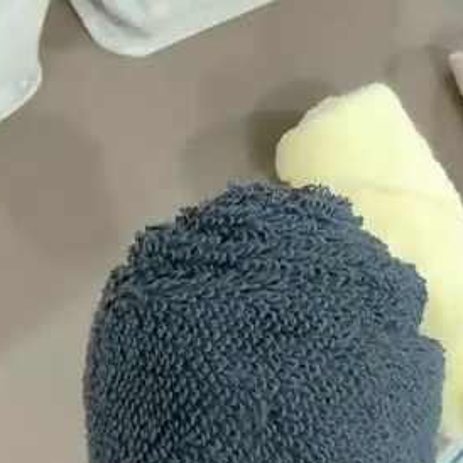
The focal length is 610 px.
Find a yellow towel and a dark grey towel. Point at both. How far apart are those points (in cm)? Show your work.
Yellow towel: pixel (357, 144), depth: about 30.9 cm
Dark grey towel: pixel (262, 379), depth: about 9.4 cm
Offset in the image plane: about 10.0 cm
Depth offset = 30.9 - 9.4 = 21.5 cm
Straight-line distance = sqrt(offset in the image plane^2 + depth offset^2) = sqrt(10.0^2 + 21.5^2) = 23.7 cm
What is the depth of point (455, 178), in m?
0.426
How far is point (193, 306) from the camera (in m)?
0.098
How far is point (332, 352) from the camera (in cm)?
9.7
